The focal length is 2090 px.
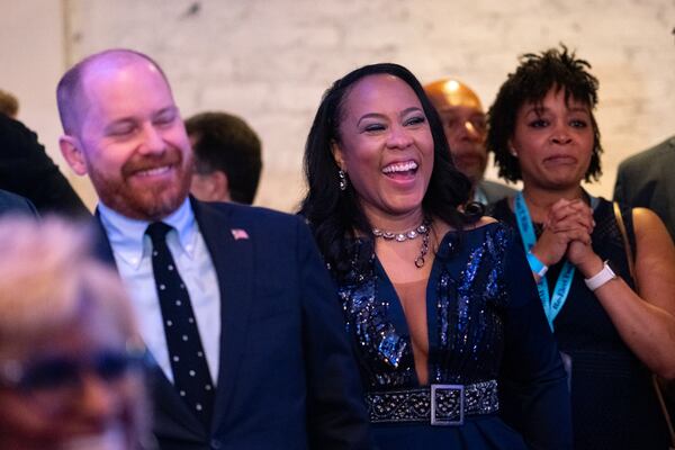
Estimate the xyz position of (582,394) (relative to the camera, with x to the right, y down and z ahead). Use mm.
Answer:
(695, 481, 5934)

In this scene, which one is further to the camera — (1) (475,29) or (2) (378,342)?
(1) (475,29)

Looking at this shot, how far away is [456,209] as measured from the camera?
5553mm

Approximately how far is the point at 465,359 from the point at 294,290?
108 cm

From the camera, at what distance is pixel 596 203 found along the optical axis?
252 inches

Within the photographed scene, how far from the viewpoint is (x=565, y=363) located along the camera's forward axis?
5.76 meters

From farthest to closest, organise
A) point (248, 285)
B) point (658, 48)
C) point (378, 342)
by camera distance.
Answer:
point (658, 48) → point (378, 342) → point (248, 285)

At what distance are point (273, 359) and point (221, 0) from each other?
21.1 feet

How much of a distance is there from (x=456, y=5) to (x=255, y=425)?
635cm

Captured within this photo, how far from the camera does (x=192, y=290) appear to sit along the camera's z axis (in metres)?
3.87

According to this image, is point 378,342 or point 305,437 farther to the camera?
point 378,342

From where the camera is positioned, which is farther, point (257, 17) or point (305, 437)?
point (257, 17)

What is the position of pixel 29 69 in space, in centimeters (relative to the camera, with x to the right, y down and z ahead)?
(-149, -75, 1010)

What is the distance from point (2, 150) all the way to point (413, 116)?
1.12 meters

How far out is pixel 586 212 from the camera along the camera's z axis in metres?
6.15

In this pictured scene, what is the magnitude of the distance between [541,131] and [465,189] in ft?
3.27

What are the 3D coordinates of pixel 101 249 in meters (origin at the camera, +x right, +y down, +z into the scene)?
(-0.44, 0.04, 3.86)

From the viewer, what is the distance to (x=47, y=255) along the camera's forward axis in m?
1.90

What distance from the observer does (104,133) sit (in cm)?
399

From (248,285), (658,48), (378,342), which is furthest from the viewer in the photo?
(658,48)

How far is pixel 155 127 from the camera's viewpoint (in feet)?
13.1

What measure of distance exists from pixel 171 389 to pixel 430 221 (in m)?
1.85

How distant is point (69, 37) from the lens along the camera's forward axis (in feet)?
33.7
